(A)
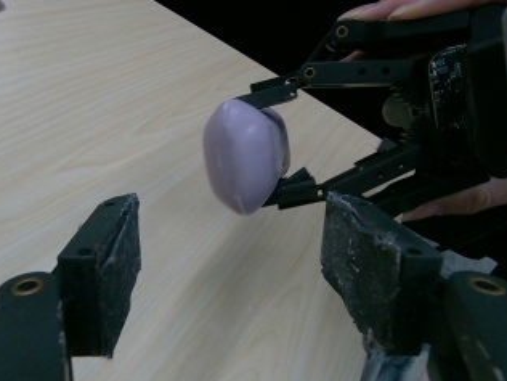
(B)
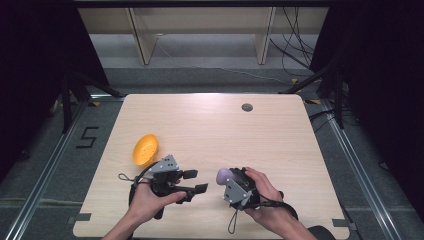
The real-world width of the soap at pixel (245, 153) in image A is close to 4.3 centimeters.
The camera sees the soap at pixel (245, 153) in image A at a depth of 15.7 centimeters.
